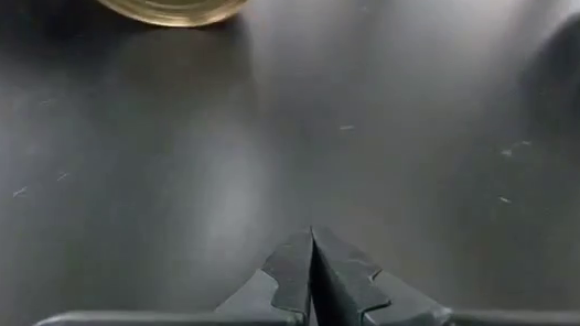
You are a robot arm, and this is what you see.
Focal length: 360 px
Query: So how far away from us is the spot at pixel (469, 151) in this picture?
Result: approximately 18.2 cm
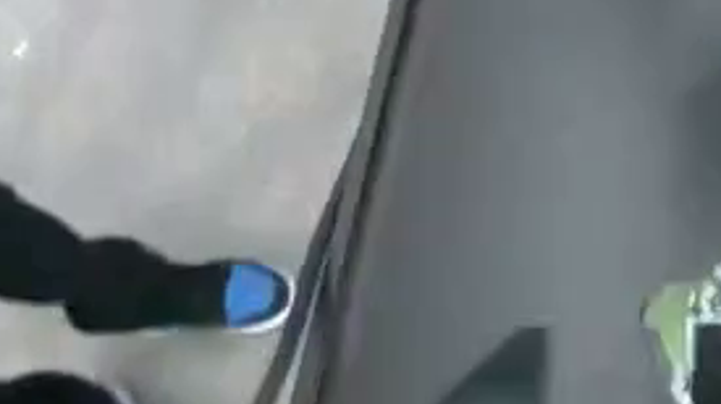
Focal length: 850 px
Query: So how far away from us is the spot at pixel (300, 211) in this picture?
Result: approximately 124.1 cm
